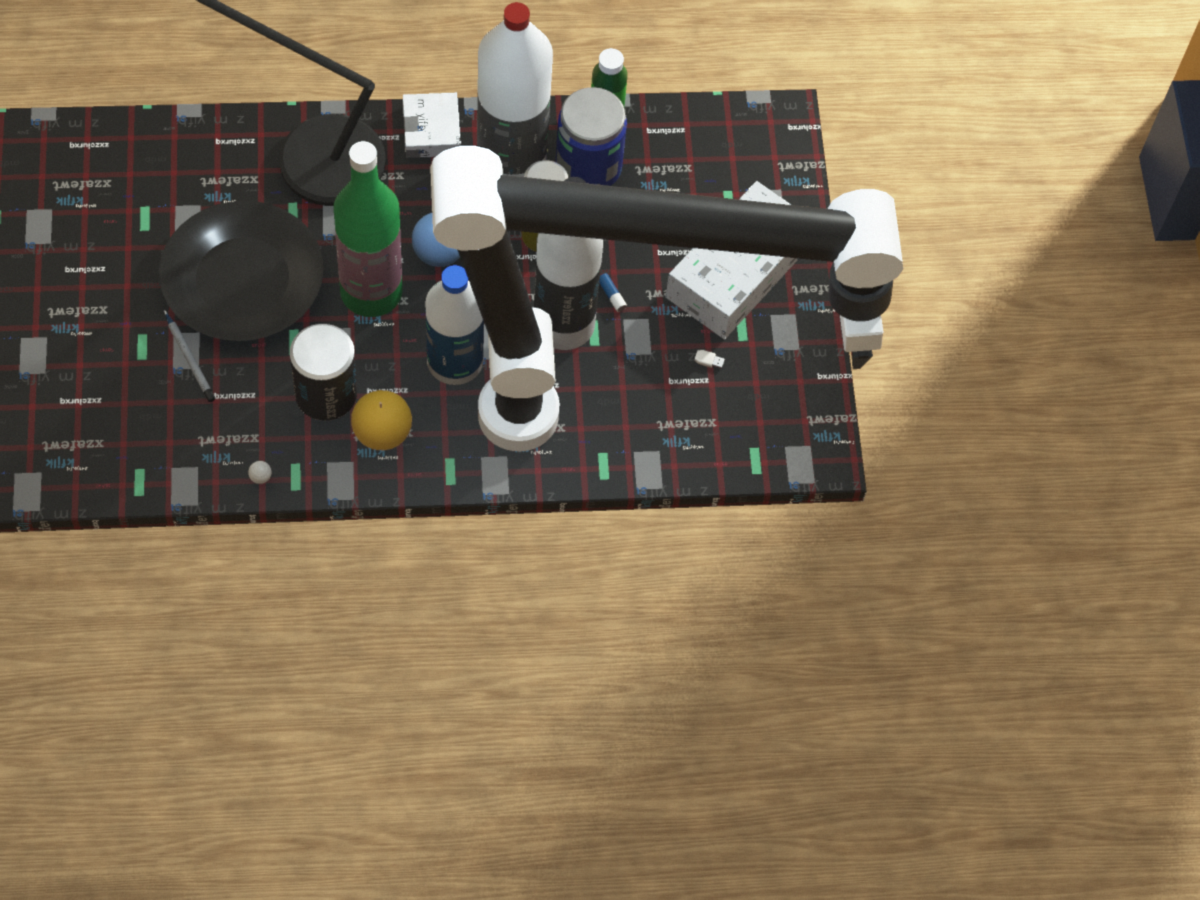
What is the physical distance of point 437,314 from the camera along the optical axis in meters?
2.87

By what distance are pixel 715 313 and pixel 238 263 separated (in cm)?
58.7

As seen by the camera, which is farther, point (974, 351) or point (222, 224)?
point (974, 351)

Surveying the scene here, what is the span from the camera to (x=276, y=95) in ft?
13.76

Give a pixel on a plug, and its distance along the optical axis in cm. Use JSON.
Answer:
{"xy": [708, 359], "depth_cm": 301.7}

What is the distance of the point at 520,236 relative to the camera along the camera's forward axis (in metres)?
3.09

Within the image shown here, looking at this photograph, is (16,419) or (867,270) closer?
(867,270)

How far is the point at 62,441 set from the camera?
9.619 feet

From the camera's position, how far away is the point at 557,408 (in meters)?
2.95

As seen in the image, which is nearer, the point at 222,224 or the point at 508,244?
the point at 508,244

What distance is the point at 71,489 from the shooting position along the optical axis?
114.35 inches

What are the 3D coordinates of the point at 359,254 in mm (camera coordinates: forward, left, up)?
(2901, 280, 228)

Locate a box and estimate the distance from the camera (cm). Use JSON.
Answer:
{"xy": [430, 124], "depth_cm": 312.8}

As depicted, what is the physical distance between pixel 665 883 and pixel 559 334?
1.00 meters

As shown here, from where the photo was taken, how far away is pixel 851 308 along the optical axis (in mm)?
2738

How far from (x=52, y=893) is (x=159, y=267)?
103.9cm

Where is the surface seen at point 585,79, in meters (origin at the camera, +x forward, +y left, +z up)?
(4.242, 0.025, 0.631)

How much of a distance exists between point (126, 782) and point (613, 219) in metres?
1.48

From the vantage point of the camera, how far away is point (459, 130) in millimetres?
3127
